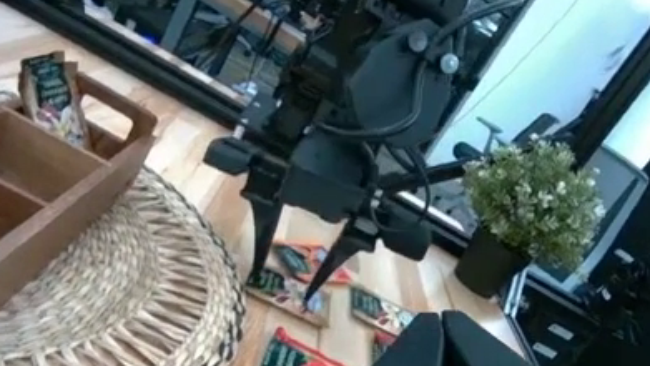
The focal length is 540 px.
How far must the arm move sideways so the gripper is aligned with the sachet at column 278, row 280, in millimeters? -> left: 111 mm
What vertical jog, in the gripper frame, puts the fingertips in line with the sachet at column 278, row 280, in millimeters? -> down: 132 mm
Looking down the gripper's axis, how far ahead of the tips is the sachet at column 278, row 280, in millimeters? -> 331 mm
